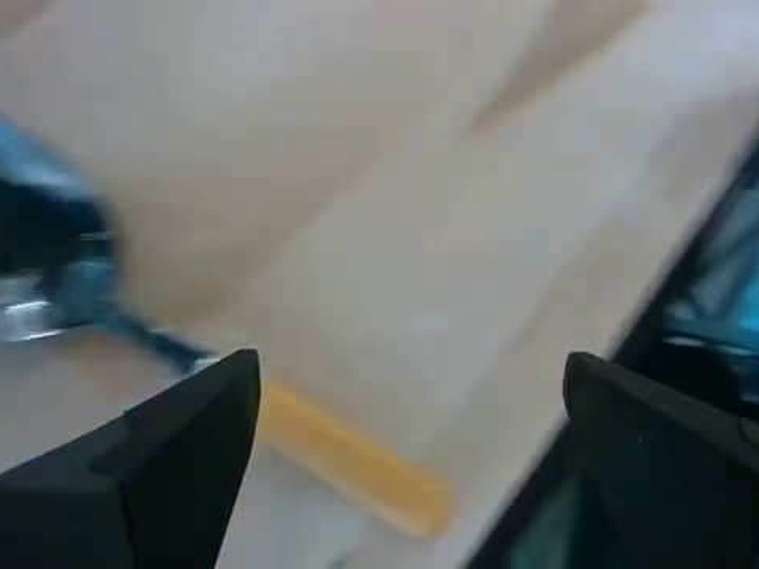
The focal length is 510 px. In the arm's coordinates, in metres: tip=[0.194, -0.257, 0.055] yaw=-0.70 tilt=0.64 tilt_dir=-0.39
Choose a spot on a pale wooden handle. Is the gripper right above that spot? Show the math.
Pale wooden handle: at (394, 489)
Where the gripper would land: (306, 330)
Gap right in the picture ≈ 0.030 m
Gap up in the picture ≈ -0.060 m
Picture right, in the arm's axes = (cos(yaw), sin(yaw)) = (cos(-0.70), sin(-0.70)) = (0.765, -0.644)
Picture up, in the arm's axes = (-sin(yaw), cos(yaw)) = (0.644, 0.765)
Move = gap right × picture right + gap up × picture up = 0.030 × (0.765, -0.644) + (-0.060) × (0.644, 0.765) = (-0.016, -0.065) m
Target = tip + move = (0.194, -0.257) + (-0.016, -0.065) = (0.178, -0.322) m
Length of the move = √((-0.016)² + (-0.065)²) = 0.067 m
Lined up (within 0.02 m)? 0.067 ≥ 0.02, so no
